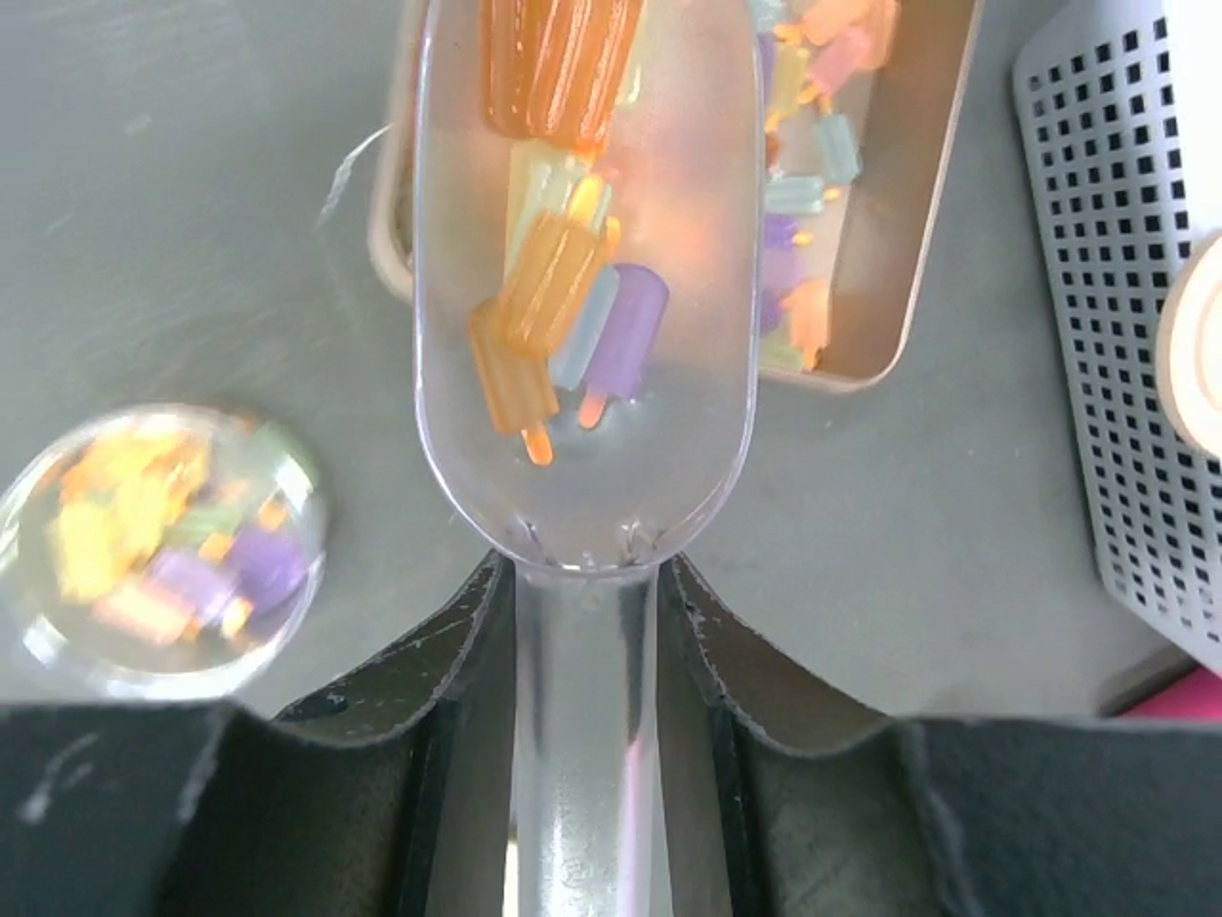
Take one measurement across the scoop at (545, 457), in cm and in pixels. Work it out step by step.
Real span ~ 6.0 cm
Endpoints: (428, 457), (741, 457)
Span in the image = 741 - 428 = 313 px
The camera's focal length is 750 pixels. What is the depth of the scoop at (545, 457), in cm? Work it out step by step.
Distance = focal length * real span / span in the image = 750 * 6.0 / 313 = 14.4 cm
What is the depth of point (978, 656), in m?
0.38
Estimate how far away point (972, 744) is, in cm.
3.4
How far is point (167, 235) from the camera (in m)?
0.24
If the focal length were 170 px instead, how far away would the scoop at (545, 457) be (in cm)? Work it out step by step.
Distance = focal length * real span / span in the image = 170 * 6.0 / 313 = 3.3 cm
